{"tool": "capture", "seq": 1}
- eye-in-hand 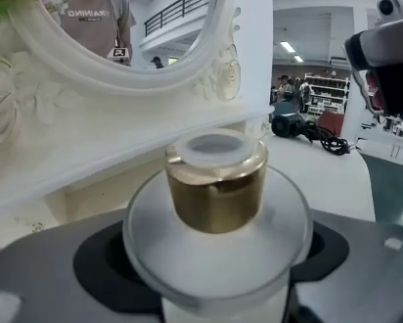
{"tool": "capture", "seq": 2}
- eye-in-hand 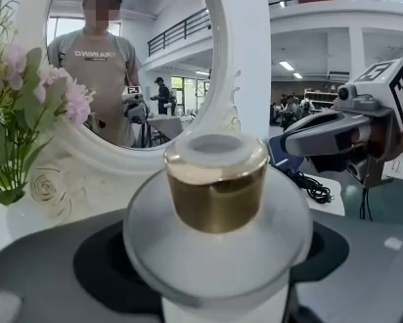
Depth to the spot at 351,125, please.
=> approx. 4.2 inches
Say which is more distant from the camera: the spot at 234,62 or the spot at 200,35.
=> the spot at 200,35
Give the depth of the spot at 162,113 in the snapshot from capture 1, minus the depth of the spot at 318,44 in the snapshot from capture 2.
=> -61.0 inches
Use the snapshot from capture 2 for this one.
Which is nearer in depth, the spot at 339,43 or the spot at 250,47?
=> the spot at 250,47
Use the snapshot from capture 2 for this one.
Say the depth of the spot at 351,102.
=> approx. 5.1 inches
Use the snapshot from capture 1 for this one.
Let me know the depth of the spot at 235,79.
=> approx. 15.9 inches
